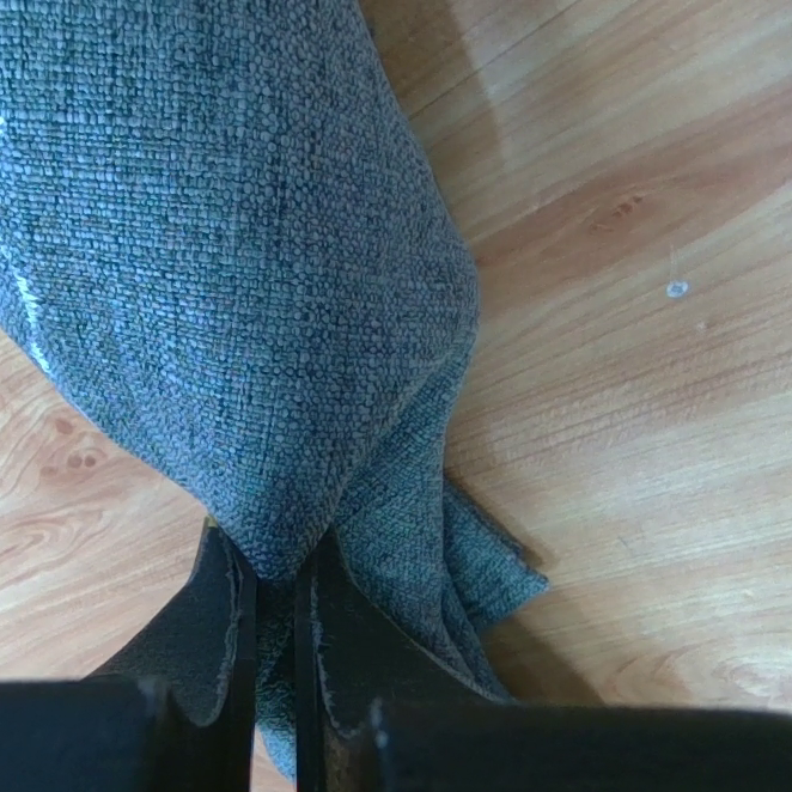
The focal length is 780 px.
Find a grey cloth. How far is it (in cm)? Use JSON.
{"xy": [160, 165], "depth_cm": 10.0}
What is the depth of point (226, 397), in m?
0.11
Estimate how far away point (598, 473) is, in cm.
14.8
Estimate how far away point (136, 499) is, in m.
0.21
